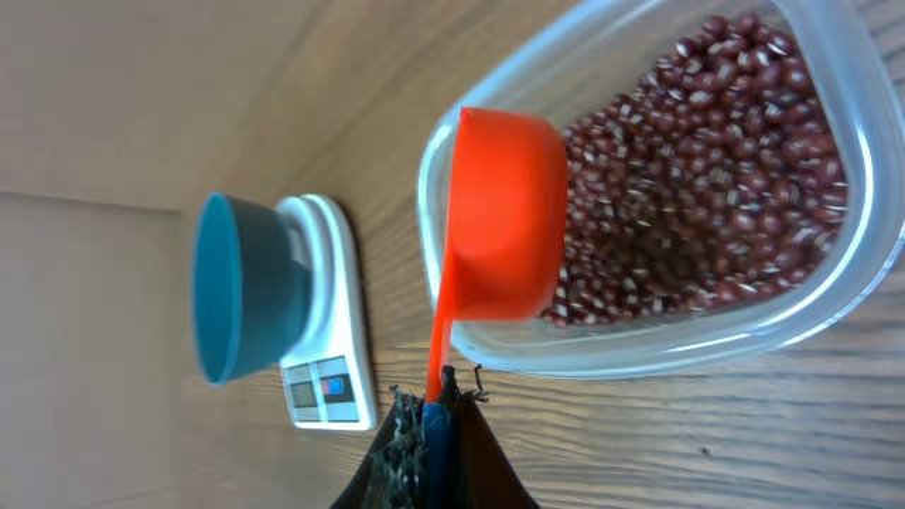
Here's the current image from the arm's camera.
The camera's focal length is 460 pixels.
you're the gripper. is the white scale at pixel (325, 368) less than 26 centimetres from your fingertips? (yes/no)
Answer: No
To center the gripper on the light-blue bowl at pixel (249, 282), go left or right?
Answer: Left
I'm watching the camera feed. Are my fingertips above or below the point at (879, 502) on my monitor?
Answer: Above
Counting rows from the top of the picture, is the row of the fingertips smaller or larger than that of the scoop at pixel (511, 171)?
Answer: Larger
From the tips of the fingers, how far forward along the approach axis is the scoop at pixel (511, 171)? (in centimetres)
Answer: About 4.1 centimetres
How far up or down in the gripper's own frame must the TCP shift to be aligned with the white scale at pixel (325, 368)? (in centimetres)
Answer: Down 19.0 centimetres
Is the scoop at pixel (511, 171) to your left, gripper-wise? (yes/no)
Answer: No
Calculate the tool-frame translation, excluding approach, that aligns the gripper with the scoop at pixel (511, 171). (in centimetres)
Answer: Right 1.5 centimetres, up 4.2 centimetres
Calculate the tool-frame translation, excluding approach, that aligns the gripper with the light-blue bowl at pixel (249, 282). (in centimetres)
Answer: Left 14.9 centimetres, down 9.0 centimetres
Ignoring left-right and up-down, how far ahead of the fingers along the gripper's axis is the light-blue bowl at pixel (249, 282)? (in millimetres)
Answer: About 227 millimetres
